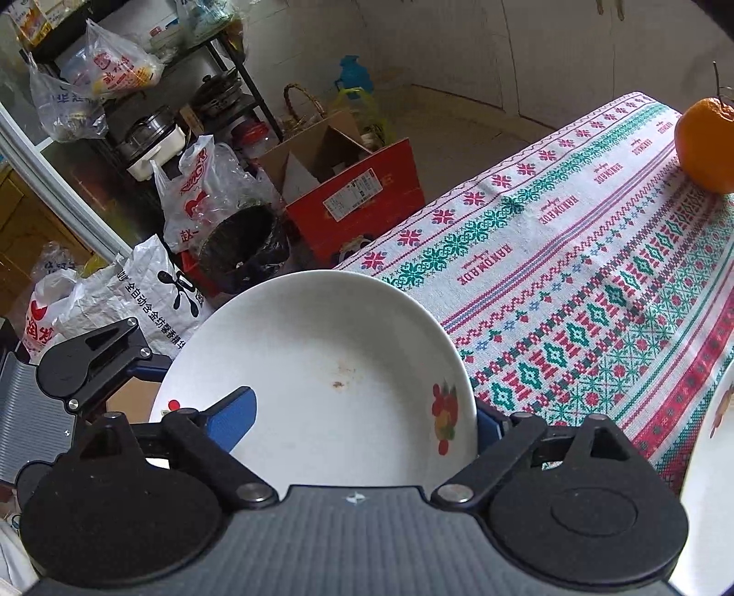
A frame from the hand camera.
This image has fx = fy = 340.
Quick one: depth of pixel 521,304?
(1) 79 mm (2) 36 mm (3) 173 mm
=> (3)
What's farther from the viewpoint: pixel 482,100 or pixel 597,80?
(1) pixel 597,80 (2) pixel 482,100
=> (2)
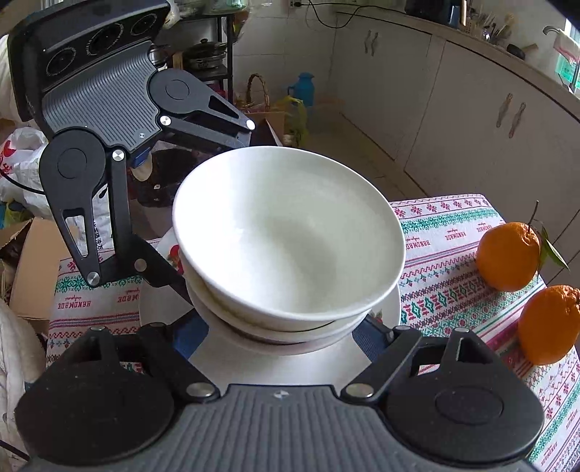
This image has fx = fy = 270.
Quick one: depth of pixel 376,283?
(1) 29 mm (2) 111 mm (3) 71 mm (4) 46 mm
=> (2)
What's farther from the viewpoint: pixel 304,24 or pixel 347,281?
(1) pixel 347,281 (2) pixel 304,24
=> (2)
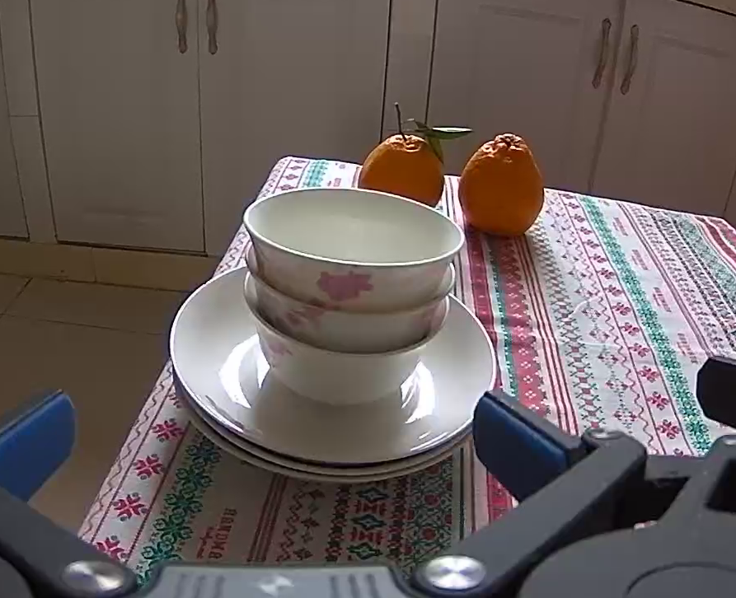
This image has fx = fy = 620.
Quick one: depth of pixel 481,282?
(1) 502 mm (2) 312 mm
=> (1)
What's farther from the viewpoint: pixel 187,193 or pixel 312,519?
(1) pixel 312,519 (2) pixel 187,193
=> (2)
